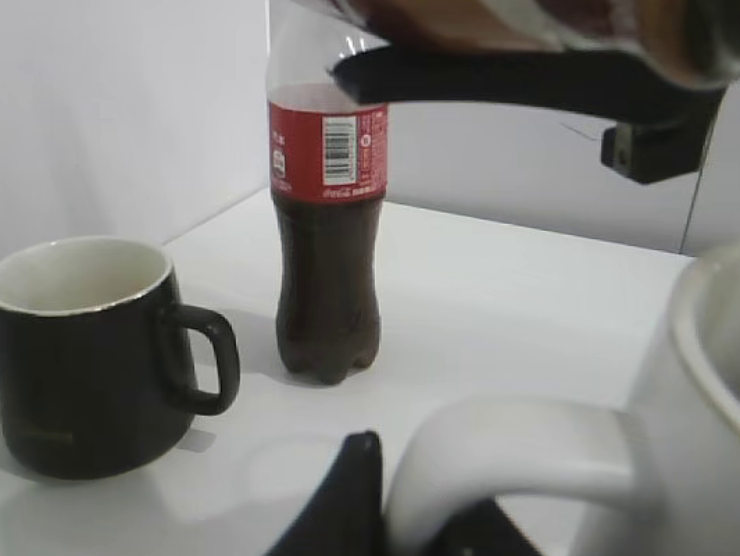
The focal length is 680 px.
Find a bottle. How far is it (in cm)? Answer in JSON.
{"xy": [325, 139], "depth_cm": 32.9}
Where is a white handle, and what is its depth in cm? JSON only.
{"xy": [486, 448], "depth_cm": 7.9}
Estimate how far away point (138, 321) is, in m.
0.30
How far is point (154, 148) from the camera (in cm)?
52.4
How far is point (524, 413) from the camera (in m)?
0.08
